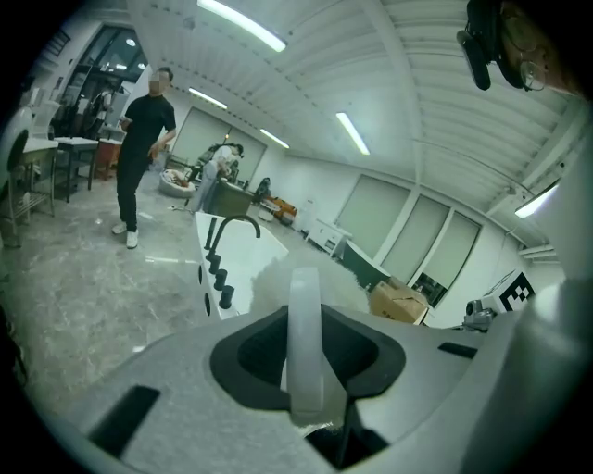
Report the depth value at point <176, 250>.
approx. 1.26 meters
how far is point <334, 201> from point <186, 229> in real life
approx. 3.91 meters
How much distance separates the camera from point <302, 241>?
approx. 4.00 meters
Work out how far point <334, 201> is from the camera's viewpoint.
approx. 4.33 meters
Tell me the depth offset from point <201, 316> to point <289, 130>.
approx. 3.23 meters
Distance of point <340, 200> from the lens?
approx. 4.20 meters
